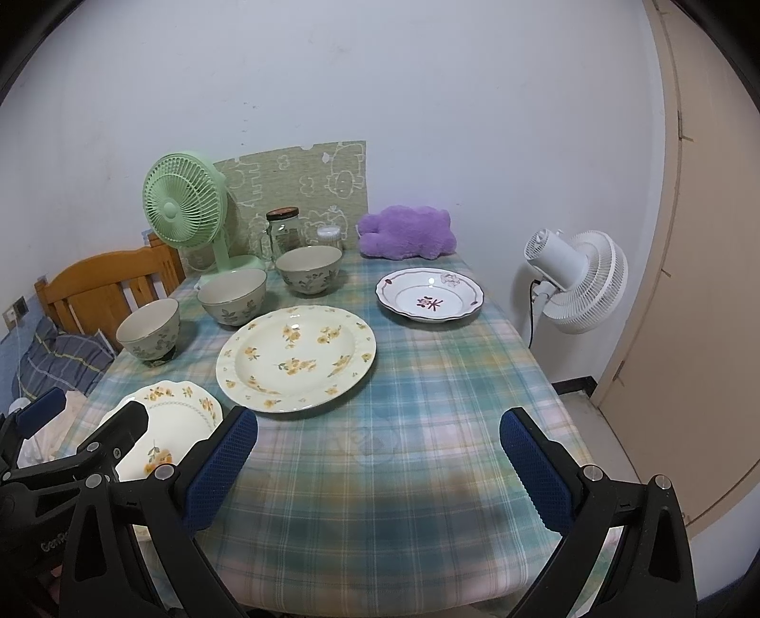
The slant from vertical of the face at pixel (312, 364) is 86°.
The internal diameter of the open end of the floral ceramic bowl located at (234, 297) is 0.116 meters.
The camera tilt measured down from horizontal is 31°.
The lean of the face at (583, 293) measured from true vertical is 28°.
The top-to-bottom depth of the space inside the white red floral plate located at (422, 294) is 0.027 meters.
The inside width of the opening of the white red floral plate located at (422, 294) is 0.159 meters.
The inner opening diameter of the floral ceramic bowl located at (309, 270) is 0.113 meters.
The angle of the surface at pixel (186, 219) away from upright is 11°.
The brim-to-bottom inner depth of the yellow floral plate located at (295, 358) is 0.028 meters.
